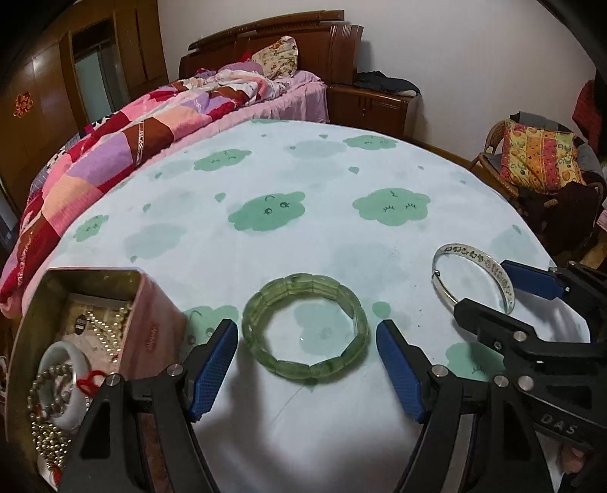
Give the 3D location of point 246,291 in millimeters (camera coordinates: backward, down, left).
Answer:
(-145, 19, 38)

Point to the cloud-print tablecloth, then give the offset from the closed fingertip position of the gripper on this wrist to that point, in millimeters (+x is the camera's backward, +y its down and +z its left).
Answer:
(304, 171), offset (-90, -124, 2)

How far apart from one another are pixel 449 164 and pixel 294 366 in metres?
0.275

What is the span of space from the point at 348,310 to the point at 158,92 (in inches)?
56.31

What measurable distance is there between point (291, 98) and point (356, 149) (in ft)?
3.597

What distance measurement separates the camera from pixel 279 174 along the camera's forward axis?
21.9cm

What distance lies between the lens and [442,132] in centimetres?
129.7

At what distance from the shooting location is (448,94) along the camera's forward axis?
3.482 ft

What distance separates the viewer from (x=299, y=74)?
1.172 metres

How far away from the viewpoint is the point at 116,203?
0.703 ft

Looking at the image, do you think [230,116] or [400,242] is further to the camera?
[230,116]

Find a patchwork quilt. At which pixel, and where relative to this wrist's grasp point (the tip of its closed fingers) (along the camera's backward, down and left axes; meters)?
(133, 125), offset (-0.477, -0.568, 0.677)

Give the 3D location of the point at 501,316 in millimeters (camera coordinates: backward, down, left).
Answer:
(-85, 27, -99)

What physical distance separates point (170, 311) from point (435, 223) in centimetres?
20.3

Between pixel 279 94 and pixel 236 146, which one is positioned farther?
pixel 279 94

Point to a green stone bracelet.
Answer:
[305, 334]

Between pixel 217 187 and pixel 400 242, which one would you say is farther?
pixel 217 187

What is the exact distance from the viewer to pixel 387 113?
1.113 meters

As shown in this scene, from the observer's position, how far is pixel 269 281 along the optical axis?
0.488 ft

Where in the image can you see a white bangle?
[65,357]

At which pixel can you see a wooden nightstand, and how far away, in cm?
(376, 102), 110.2 cm

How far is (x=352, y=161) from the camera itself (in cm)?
22.9

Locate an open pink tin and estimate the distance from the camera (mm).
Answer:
[159,326], 104 mm
